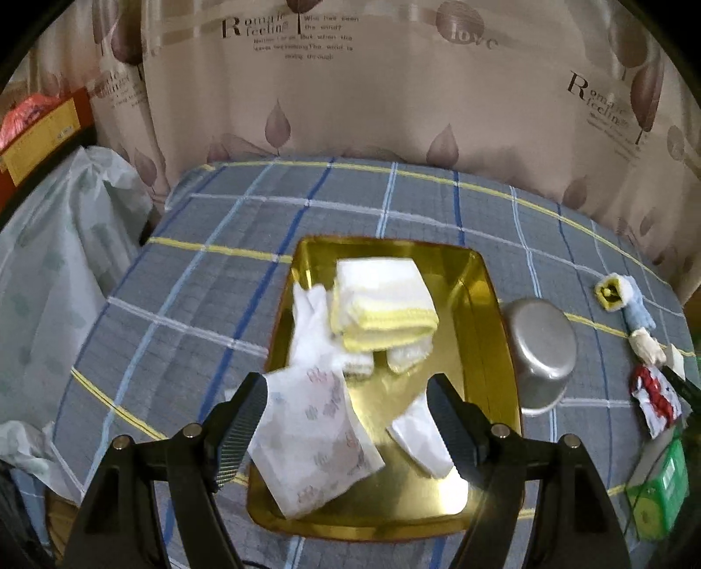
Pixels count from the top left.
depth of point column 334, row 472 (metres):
0.145
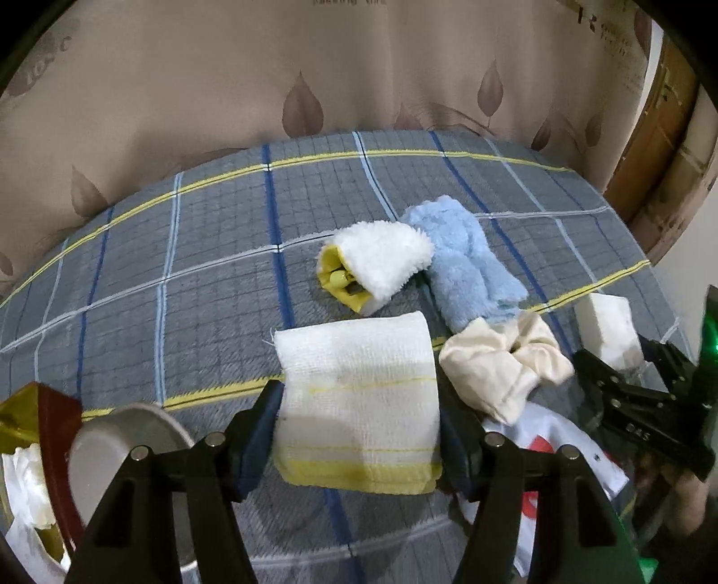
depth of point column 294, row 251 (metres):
0.208
